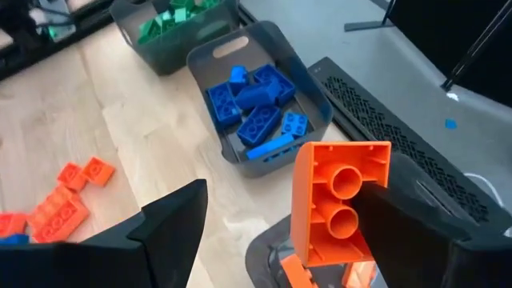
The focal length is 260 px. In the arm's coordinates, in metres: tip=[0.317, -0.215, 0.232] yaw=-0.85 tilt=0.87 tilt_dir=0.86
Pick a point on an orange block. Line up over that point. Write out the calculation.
Orange block: at (340, 203)
Spot straight below the gripper: (285, 196)
Error right in the image ~ 0.022 m
Error up in the image ~ -0.006 m
Image right, in the arm's axes = (cos(yaw), sin(yaw)) = (cos(-0.85), sin(-0.85)) = (0.660, -0.751)
Image up, in the arm's axes = (-sin(yaw), cos(yaw)) = (0.751, 0.660)
Move = error right * image right + error up * image up = 0.022 * (0.660, -0.751) + (-0.006) * (0.751, 0.660) = (0.010, -0.020) m
New position = tip + move = (0.317, -0.215) + (0.010, -0.020) = (0.327, -0.235) m
Length of the move = sqrt(0.010**2 + (-0.020)**2) = 0.022 m
Lined up to begin with (within 0.02 m)? 0.022 >= 0.02, so no
